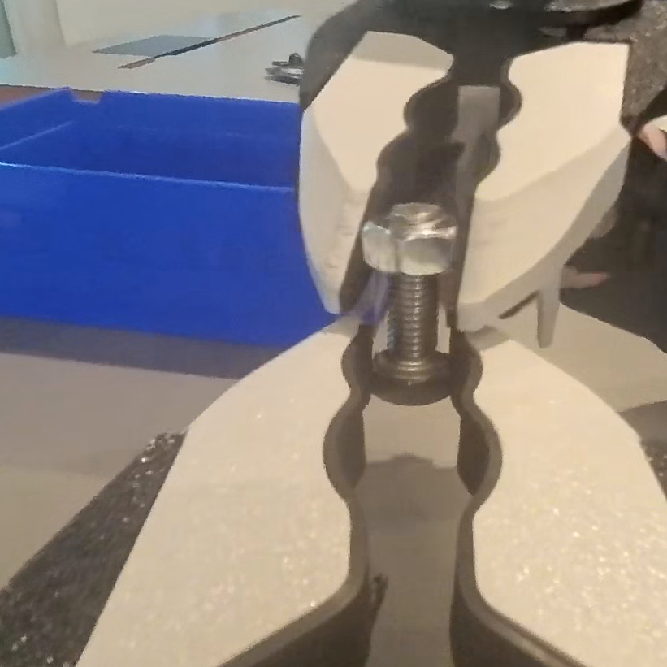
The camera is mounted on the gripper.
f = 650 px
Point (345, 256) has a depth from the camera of 4.8 inches.
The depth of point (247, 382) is 4.3 inches.
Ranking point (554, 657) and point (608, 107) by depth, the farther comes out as point (608, 107).
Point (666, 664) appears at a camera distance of 2.4 inches.
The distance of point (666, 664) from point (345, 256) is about 3.3 inches.
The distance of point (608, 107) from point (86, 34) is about 181.9 inches.
